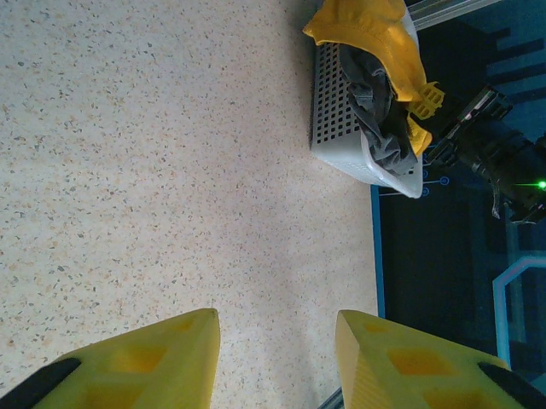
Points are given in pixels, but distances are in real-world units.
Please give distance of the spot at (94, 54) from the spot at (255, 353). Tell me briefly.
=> About 0.341 m, straight-line.
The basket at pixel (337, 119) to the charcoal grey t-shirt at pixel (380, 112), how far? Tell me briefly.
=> Roughly 0.070 m in a straight line.
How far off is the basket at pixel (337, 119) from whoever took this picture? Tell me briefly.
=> I'd estimate 0.462 m.
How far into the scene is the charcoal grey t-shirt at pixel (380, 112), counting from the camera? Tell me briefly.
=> Around 0.407 m.
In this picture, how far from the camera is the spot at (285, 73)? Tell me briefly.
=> About 0.469 m.
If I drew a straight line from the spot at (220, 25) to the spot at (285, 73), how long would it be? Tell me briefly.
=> That's roughly 0.124 m.
